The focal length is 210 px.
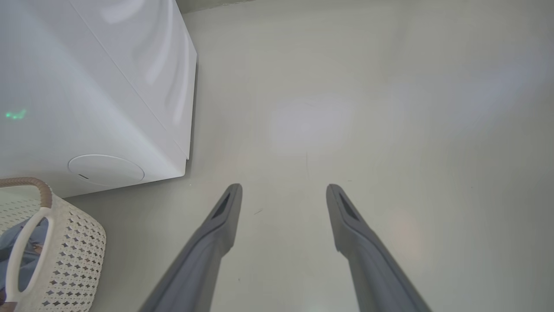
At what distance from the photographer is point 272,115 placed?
0.499 m

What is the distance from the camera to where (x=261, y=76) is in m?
0.575

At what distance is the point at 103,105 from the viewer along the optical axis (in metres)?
0.240

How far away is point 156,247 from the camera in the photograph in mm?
367

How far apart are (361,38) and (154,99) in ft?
1.914

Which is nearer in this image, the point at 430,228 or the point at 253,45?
the point at 430,228

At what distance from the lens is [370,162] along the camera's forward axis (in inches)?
16.21

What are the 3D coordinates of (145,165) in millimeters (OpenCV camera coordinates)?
(-218, 19, 355)

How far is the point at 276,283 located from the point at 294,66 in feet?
1.660

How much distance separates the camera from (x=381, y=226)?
348 mm

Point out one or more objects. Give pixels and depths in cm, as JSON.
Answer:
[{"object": "white washing machine", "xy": [86, 86], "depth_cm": 21.7}, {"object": "basket", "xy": [73, 256], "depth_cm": 29.0}]

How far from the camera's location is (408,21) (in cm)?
64.5

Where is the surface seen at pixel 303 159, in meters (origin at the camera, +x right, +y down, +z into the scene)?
(0.055, 0.010, 0.429)

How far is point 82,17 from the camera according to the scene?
0.695 feet

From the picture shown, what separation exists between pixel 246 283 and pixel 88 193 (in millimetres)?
347

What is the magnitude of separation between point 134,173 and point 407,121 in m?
0.541

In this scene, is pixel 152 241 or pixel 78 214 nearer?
pixel 78 214
